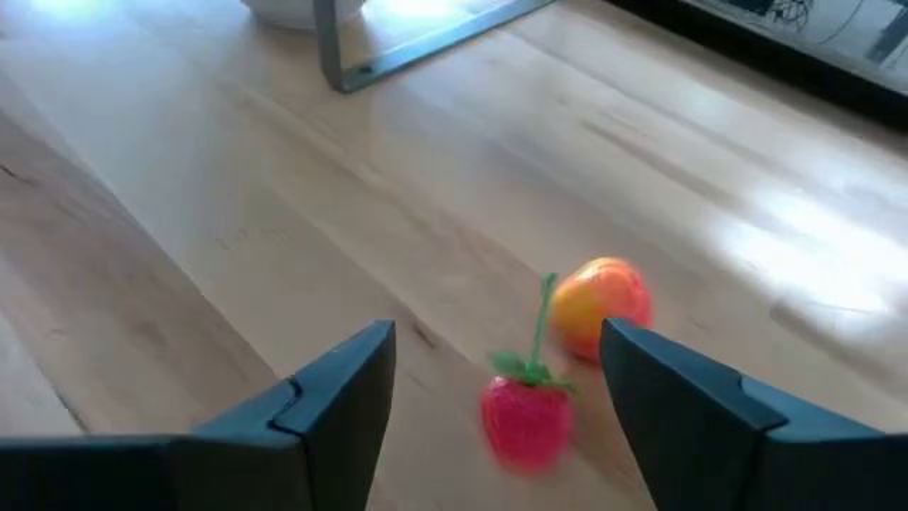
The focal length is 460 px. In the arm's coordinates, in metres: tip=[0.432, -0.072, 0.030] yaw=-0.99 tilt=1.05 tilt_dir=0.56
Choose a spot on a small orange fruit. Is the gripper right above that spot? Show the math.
Small orange fruit: pixel (603, 304)
Spot straight below the gripper: (496, 380)
Error right in the image ≈ 0.030 m
Error up in the image ≈ 0.019 m
Image right, in the arm's axes = (cos(yaw), sin(yaw)) = (cos(-0.99), sin(-0.99)) = (0.549, -0.836)
Image up, in the arm's axes = (-sin(yaw), cos(yaw)) = (0.836, 0.549)
Move = error right * image right + error up * image up = 0.030 * (0.549, -0.836) + 0.019 * (0.836, 0.549) = (0.032, -0.015) m
New position = tip + move = (0.432, -0.072) + (0.032, -0.015) = (0.464, -0.087) m
Length of the move = sqrt(0.032^2 + (-0.015)^2) = 0.035 m
Lined up (within 0.02 m)? 0.035 >= 0.02, so no
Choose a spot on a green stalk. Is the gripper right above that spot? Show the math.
Green stalk: pixel (539, 330)
Spot straight below the gripper: (496, 380)
Error right in the image ≈ 0.016 m
Error up in the image ≈ 0.023 m
Image right, in the arm's axes = (cos(yaw), sin(yaw)) = (cos(-0.99), sin(-0.99)) = (0.549, -0.836)
Image up, in the arm's axes = (-sin(yaw), cos(yaw)) = (0.836, 0.549)
Move = error right * image right + error up * image up = 0.016 * (0.549, -0.836) + 0.023 * (0.836, 0.549) = (0.028, -0.001) m
New position = tip + move = (0.432, -0.072) + (0.028, -0.001) = (0.460, -0.073) m
Length of the move = sqrt(0.028^2 + (-0.001)^2) = 0.028 m
Lined up (within 0.02 m)? 0.028 >= 0.02, so no
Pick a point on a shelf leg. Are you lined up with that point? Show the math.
Shelf leg: pixel (334, 58)
Spot straight below the gripper: (496, 380)
Error right in the image ≈ -0.072 m
Error up in the image ≈ 0.153 m
Image right, in the arm's axes = (cos(yaw), sin(yaw)) = (cos(-0.99), sin(-0.99)) = (0.549, -0.836)
Image up, in the arm's axes = (-sin(yaw), cos(yaw)) = (0.836, 0.549)
Move = error right * image right + error up * image up = -0.072 * (0.549, -0.836) + 0.153 * (0.836, 0.549) = (0.088, 0.144) m
New position = tip + move = (0.432, -0.072) + (0.088, 0.144) = (0.520, 0.072) m
Length of the move = sqrt(0.088^2 + 0.144^2) = 0.169 m
Lined up (within 0.02 m)? 0.169 >= 0.02, so no
